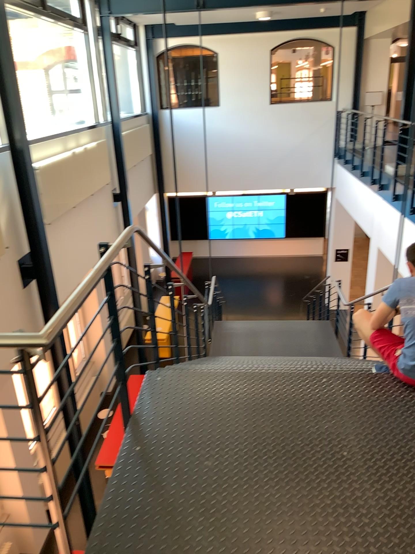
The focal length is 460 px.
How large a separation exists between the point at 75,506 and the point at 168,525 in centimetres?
37

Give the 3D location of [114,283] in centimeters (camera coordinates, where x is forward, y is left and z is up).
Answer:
(247, 49, -7)

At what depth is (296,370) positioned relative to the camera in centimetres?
288

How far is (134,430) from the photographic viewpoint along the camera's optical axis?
7.75ft

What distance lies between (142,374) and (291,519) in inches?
55.4

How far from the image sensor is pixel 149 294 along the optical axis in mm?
3375

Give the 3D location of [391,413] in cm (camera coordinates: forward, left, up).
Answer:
(238, -96, -74)

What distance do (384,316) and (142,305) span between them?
1597 mm

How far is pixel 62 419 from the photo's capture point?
1.80 meters

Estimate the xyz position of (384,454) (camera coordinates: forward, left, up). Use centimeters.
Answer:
(212, -82, -85)

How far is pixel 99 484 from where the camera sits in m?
2.03

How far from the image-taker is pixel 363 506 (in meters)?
1.87

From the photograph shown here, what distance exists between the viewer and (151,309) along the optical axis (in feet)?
11.3

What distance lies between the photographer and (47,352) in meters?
1.61

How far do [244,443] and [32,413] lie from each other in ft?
3.64

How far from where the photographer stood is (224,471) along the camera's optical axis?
6.80 ft

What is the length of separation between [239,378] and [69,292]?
1274 mm

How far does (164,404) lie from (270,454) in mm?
664
